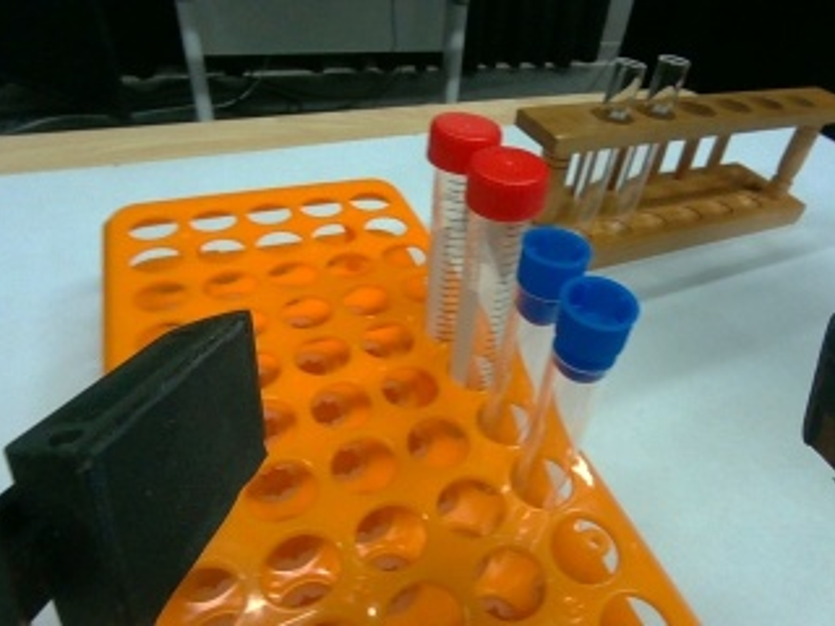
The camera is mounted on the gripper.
vertically in the picture, does the wooden rack seen at (708, 202) go down or up to reach the orange rack seen at (382, 530)? Format: JSON
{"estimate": "down"}

the move from the wooden rack seen at (708, 202) to the blue cap seen at (596, 316) in camera left/right, up/down, forward/back? Measure in centimeters. Count right and up and forward as positive. Format: JSON
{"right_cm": -13.1, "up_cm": -7.7, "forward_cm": -26.6}

Which side of the wooden rack seen at (708, 202) is the orange rack seen at (382, 530) on in the image, left or right? Format: JSON
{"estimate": "left"}

Relative to the camera, is the orange rack seen at (382, 530) closer or farther than the wooden rack seen at (708, 202)? Format: JSON
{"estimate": "closer"}

In terms of width, is the blue cap seen at (596, 316) smaller than 3 centimetres? Format: JSON
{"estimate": true}

